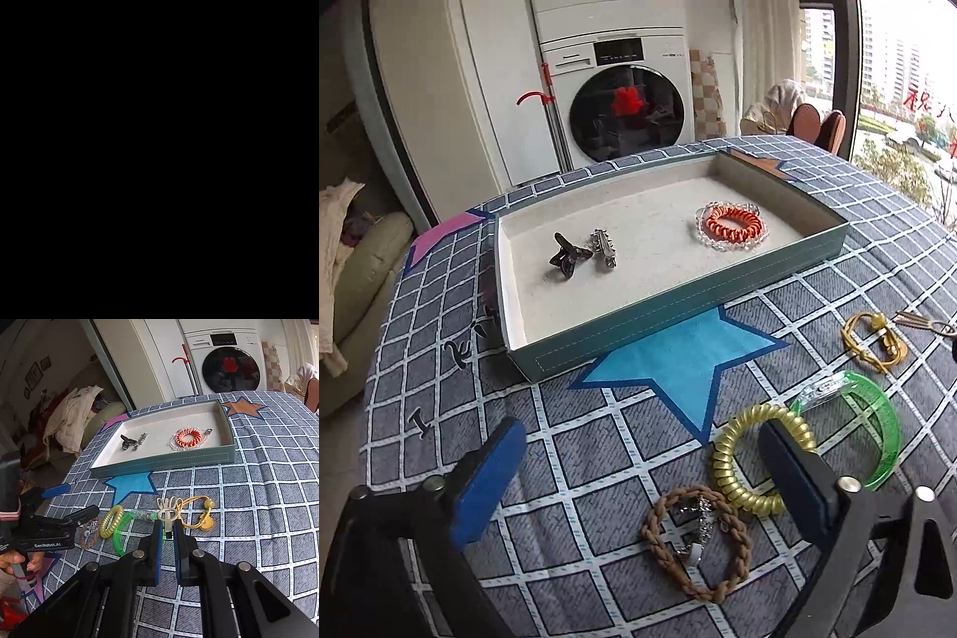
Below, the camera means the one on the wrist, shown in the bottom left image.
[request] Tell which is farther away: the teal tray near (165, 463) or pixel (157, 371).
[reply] Pixel (157, 371) is the farther one.
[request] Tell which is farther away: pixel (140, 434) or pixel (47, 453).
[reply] Pixel (47, 453) is the farther one.
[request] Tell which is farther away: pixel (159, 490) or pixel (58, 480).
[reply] Pixel (58, 480) is the farther one.
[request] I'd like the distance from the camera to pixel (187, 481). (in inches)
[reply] The depth is 9.2 inches.
